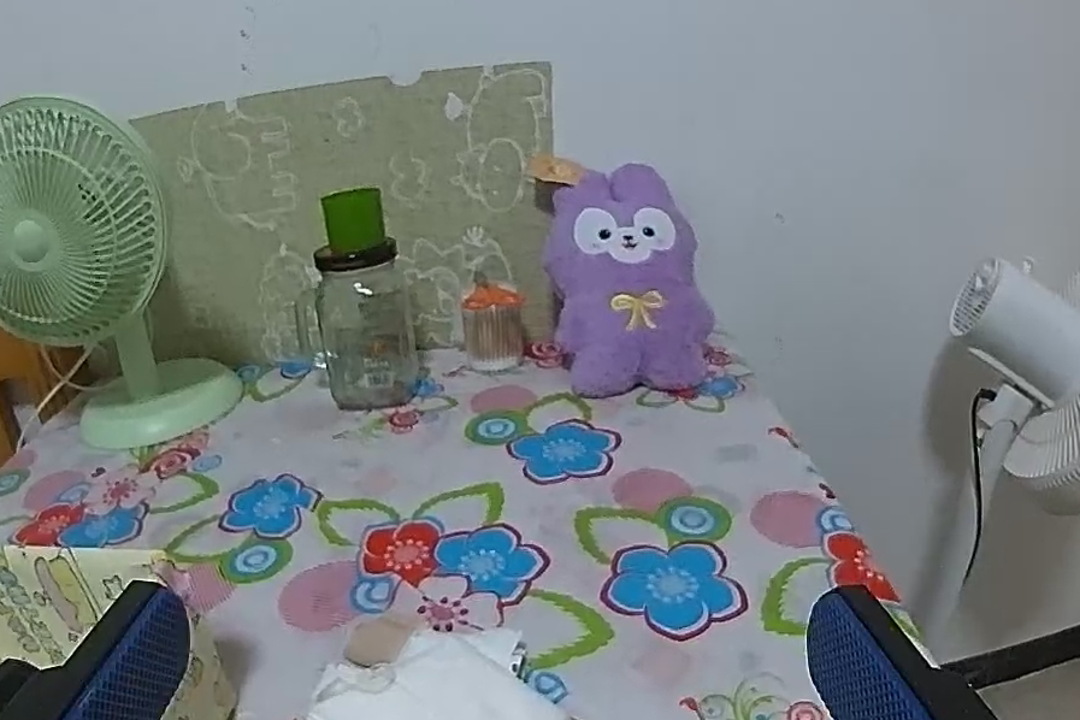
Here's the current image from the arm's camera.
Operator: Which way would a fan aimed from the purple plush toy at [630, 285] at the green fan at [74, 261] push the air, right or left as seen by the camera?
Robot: left
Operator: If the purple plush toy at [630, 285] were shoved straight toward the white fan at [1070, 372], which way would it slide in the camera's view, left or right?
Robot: right
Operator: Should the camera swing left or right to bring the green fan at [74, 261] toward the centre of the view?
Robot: left
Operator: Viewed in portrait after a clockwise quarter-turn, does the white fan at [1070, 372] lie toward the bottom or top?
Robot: bottom
